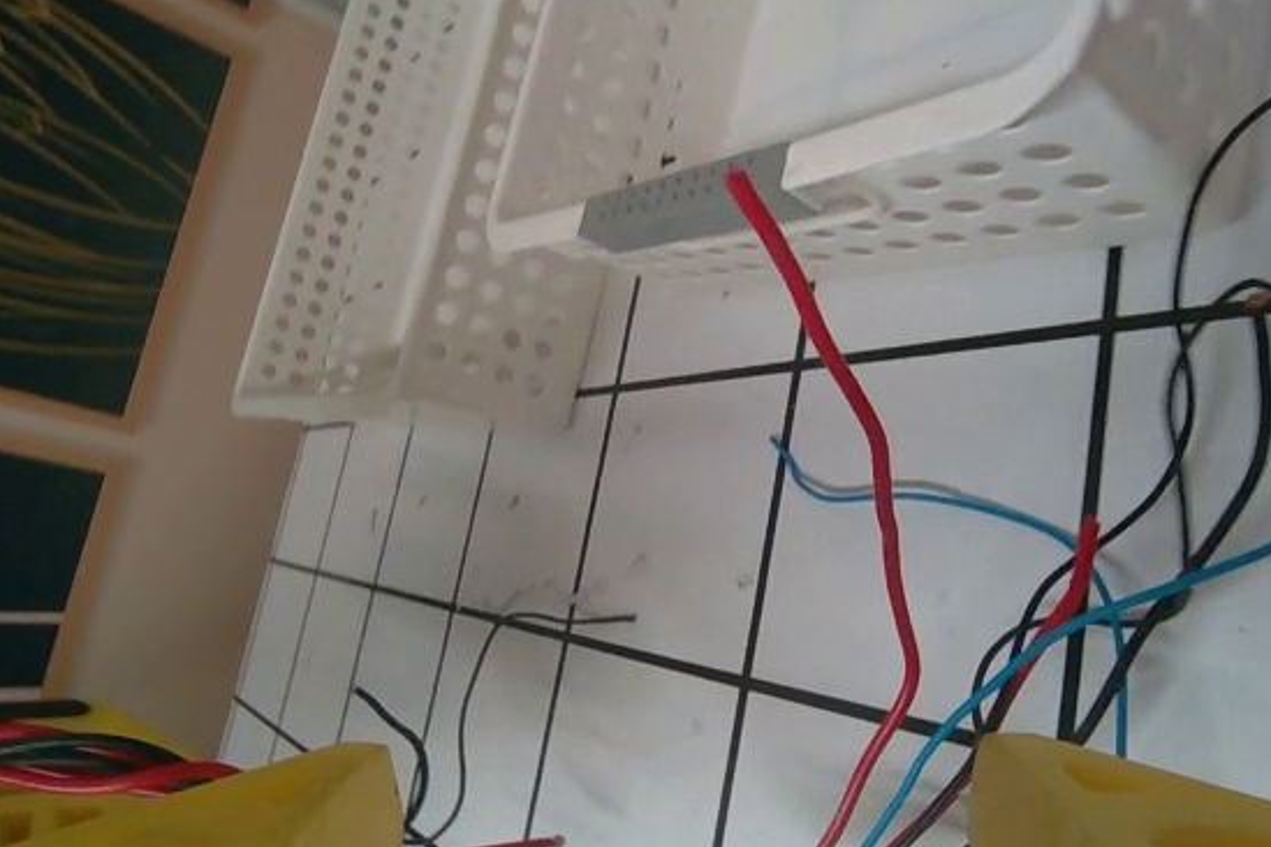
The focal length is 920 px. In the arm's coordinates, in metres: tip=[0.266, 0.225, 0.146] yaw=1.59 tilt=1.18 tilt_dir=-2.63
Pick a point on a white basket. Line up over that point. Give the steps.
White basket: pixel (966, 186)
Going straight down, the gripper lands at: (1231, 840)
Gap right in the picture ≈ 0.004 m
Gap up in the picture ≈ 0.127 m
Picture right, in the arm's axes = (cos(yaw), sin(yaw)) = (cos(1.59), sin(1.59)) = (-0.019, 1.000)
Picture up, in the arm's axes = (-sin(yaw), cos(yaw)) = (-1.000, -0.019)
Move = gap right × picture right + gap up × picture up = 0.004 × (-0.019, 1.000) + 0.127 × (-1.000, -0.019) = (-0.127, 0.002) m
Goal = tip + move = (0.266, 0.225) + (-0.127, 0.002) = (0.139, 0.227) m
Distance to move = √((-0.127)² + 0.002²) = 0.127 m
Already lined up (within 0.02 m)? 0.127 ≥ 0.02, so no
